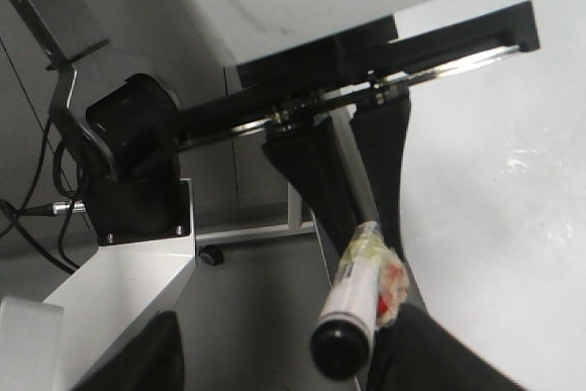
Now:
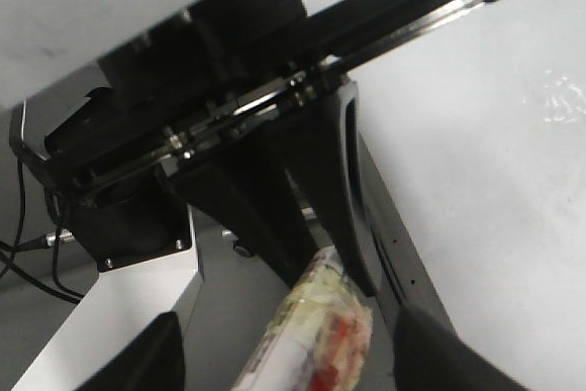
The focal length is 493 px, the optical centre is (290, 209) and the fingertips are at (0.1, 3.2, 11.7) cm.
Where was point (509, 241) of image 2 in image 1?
[489, 254]
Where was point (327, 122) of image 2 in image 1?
[402, 119]
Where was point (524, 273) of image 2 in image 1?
[499, 281]
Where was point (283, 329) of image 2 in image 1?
[358, 260]
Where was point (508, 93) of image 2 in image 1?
[501, 134]
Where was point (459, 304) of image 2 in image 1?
[440, 304]
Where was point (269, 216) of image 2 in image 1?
[332, 185]
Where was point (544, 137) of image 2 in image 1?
[526, 173]
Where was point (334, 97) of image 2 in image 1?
[408, 101]
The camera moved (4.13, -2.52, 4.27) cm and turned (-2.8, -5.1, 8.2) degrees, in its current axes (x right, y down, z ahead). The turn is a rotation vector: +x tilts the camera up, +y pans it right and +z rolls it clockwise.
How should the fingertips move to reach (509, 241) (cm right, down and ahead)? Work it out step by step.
In image 1: (489, 254)
Lens distortion: small
With the camera's turn undone = (489, 254) rotated by (2.8, 5.1, -8.2) degrees = (544, 198)
Disparity in y = 198 − 241 = -43 px
Pixels from centre = 198 − 209 = -11 px
Depth = (focal length × move down − pixels from centre × move ahead) ÷ disparity = (493 × (-2.52) − (-11) × 4.27) ÷ (-43) = (-1242.36 − (-46.97)) ÷ (-43) = -1195.39 ÷ (-43) = 27.8 cm
Right of the camera = (x − centre x) × depth ÷ focal length = (509 − 290) × 27.8 ÷ 493 = 12.3 cm
Down from the camera = (y − centre y) × depth ÷ focal length = (241 − 209) × 27.8 ÷ 493 = 1.8 cm
Offset = (right, down, depth) − fingertips = (12.3, 1.8, 27.8) − (0.1, 3.2, 11.7) = (12.2, -1.4, 16.1) cm
Is that point where the fingertips would close? no
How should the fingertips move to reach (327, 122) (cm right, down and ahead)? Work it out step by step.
In image 1: (402, 119)
Lens distortion: small
With the camera's turn undone = (402, 119) rotated by (2.8, 5.1, -8.2) degrees = (434, 73)
Disparity in x = 434 − 327 = 107 px
Pixels from centre = 434 − 290 = 144 px
Depth = (focal length × move right − pixels from centre × move ahead) ÷ disparity = (493 × 4.13 − 144 × 4.27) ÷ 107 = (2036.09 − 614.88) ÷ 107 = 1421.21 ÷ 107 = 13.3 cm
Right of the camera = (x − centre x) × depth ÷ focal length = (327 − 290) × 13.3 ÷ 493 = 1.0 cm
Down from the camera = (y − centre y) × depth ÷ focal length = (122 − 209) × 13.3 ÷ 493 = -2.3 cm
Offset = (right, down, depth) − fingertips = (1.0, -2.3, 13.3) − (0.1, 3.2, 11.7) = (0.9, -5.5, 1.6) cm
Is that point where the fingertips would close? no
